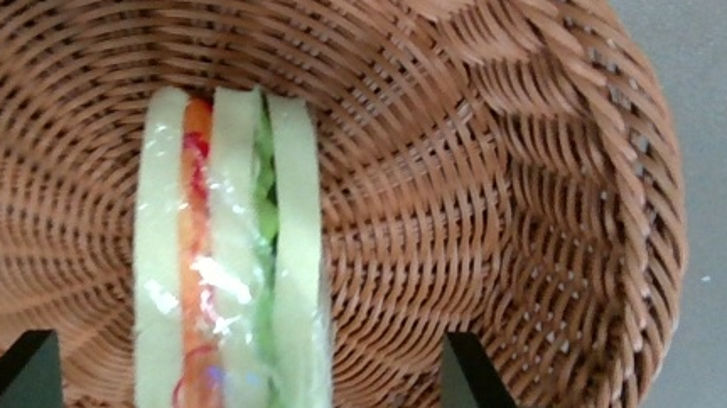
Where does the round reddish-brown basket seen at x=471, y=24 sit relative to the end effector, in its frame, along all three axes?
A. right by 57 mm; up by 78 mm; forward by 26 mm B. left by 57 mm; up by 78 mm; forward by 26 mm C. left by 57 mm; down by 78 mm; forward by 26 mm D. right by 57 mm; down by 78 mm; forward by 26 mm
A
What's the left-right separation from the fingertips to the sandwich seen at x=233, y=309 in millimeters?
Left by 6 mm.
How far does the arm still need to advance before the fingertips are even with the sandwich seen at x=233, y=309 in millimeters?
5 mm.
